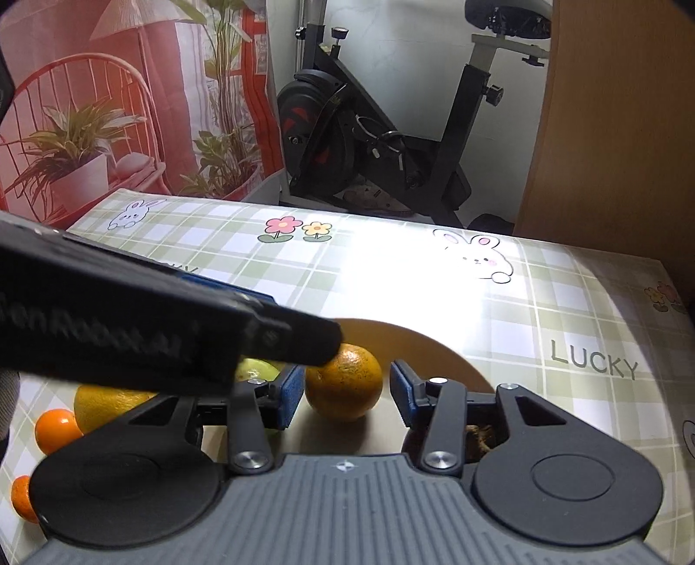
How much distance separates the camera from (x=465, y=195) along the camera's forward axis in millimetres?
858

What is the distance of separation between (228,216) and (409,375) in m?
0.320

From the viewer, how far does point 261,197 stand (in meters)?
1.094

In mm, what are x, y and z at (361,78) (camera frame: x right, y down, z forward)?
(75, -827, 1104)

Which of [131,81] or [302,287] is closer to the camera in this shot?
[302,287]

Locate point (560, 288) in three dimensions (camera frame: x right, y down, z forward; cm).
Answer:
(20.1, 0.2, 25.1)

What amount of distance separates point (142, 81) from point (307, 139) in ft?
2.200

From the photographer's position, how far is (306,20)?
1.061 m

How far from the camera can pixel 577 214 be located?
351mm

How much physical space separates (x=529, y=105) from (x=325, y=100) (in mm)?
666

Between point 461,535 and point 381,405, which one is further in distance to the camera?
point 381,405

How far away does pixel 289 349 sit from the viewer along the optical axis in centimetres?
10.2

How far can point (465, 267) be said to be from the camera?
0.280m

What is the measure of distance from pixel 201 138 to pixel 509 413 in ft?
2.998

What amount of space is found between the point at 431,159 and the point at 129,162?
77.6 centimetres

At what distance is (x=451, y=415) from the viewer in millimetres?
75

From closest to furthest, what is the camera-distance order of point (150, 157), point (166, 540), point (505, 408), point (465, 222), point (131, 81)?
point (166, 540)
point (505, 408)
point (131, 81)
point (150, 157)
point (465, 222)

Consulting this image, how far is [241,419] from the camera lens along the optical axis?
7.2 cm

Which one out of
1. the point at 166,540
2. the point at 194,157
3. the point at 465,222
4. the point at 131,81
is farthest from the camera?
the point at 465,222

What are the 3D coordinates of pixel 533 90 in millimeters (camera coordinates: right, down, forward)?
(591, -609, 745)

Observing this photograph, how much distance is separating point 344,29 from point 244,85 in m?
0.358

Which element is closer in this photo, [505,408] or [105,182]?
[505,408]

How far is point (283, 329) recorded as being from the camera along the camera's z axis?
9.9 cm
